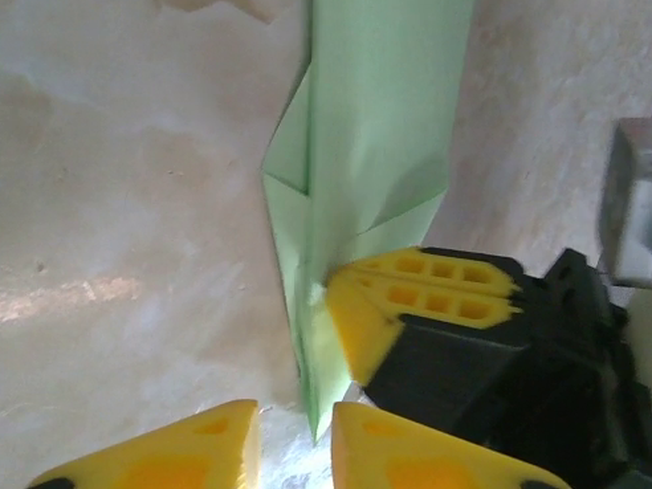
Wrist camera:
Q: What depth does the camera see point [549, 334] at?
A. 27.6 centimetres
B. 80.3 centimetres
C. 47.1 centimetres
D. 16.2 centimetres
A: D.
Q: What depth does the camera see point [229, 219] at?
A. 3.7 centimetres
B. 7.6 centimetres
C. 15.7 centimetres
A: C.
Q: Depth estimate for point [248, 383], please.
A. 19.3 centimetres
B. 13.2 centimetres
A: A.
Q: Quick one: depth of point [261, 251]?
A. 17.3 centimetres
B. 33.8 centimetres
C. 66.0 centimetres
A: A.
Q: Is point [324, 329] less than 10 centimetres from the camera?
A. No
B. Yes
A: A.
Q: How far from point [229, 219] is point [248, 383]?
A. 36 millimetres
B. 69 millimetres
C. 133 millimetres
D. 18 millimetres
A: B.
